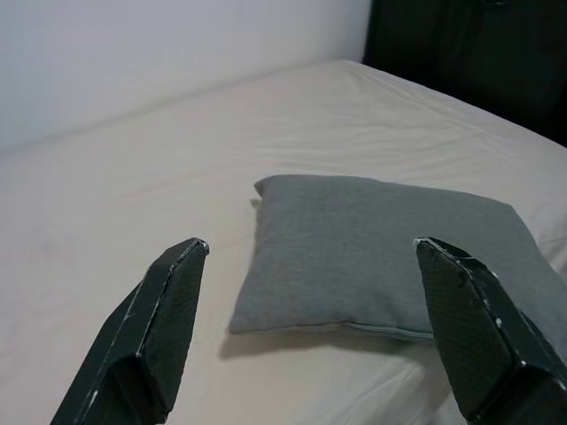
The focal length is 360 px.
### which one closer to camera, the pillow seen at (391, 252) or the spot at pixel (164, 376)?
The spot at pixel (164, 376).

### Give me the direct distance from the pillow seen at (391, 252) to the spot at pixel (538, 260). Use centimeters.
19.3 centimetres.

### Could you estimate how far the spot at pixel (431, 313) is from the camera (centimeters)?
10.1 centimetres.

### What's the depth to the spot at pixel (420, 97) (centimeters)?
89.3 centimetres.

